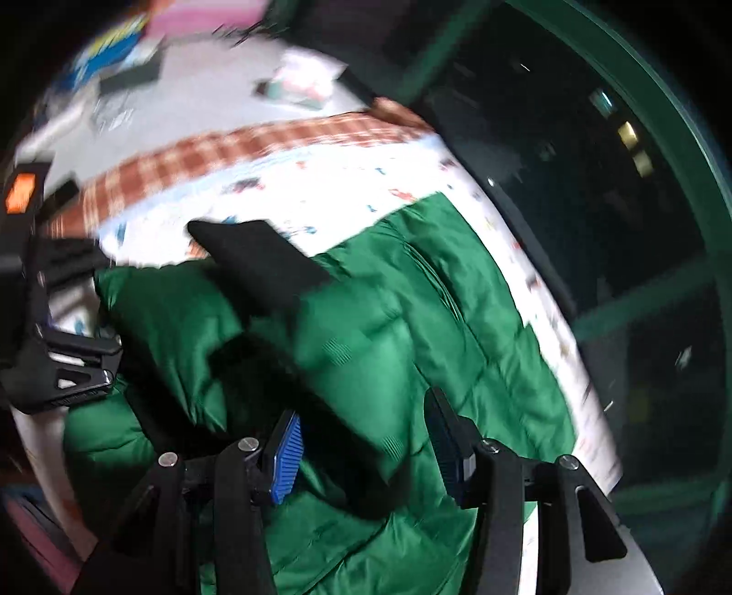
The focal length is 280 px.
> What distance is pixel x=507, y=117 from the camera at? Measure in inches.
14.8 in
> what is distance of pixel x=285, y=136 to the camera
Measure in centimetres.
36.4 cm
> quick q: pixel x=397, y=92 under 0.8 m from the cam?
yes
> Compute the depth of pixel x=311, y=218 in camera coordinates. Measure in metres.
0.322 m
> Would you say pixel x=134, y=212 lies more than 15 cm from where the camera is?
yes
